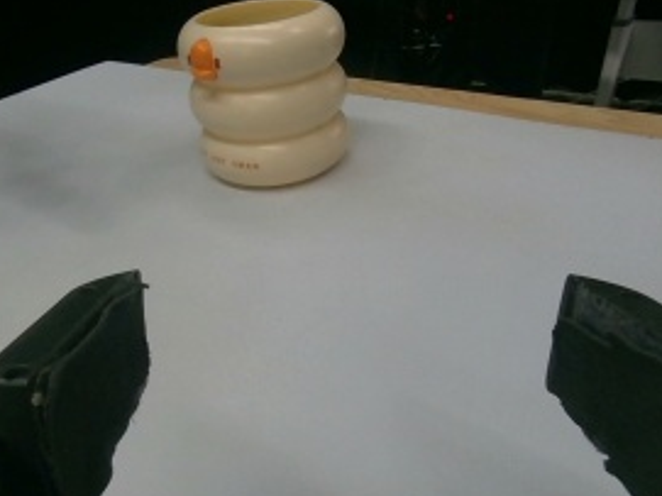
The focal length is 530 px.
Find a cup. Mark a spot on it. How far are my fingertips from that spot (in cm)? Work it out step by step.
Where the fingertips would meet: pixel (336, 306), depth ≈ 11.2 cm
Cup: pixel (262, 45), depth ≈ 29.1 cm
Ahead = object depth − fingertip depth = 29.1 − 11.2 = 17.9 cm
Right of the fingertips ≈ -2.7 cm
Down from the fingertips ≈ -13.3 cm
Distance = √(ahead² + right² + down²) = √(17.9² + (-2.7)² + (-13.3)²) = 22.5 cm
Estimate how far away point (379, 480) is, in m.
0.176
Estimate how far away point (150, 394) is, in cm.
21.7
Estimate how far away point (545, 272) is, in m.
0.252
